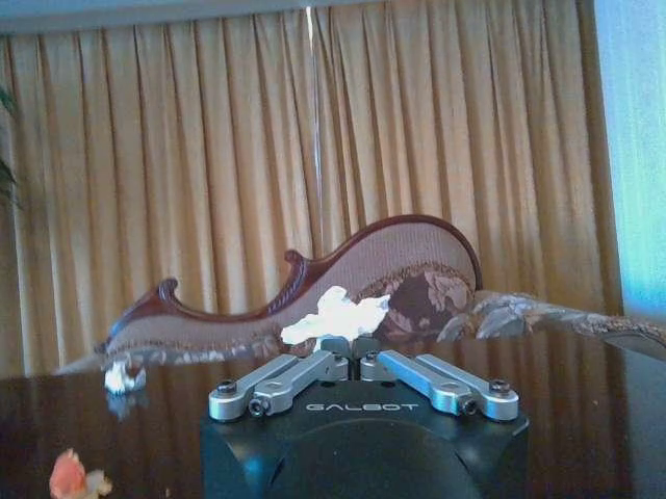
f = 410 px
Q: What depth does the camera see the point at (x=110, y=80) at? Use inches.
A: 91.3 in.
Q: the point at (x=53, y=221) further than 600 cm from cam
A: No.
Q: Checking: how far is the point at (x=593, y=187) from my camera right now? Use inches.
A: 90.4 in.
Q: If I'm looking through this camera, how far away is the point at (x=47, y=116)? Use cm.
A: 231.5 cm.
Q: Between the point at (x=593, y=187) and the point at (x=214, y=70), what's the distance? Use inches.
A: 89.0 in.
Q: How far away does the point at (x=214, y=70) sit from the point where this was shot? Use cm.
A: 231.7 cm.
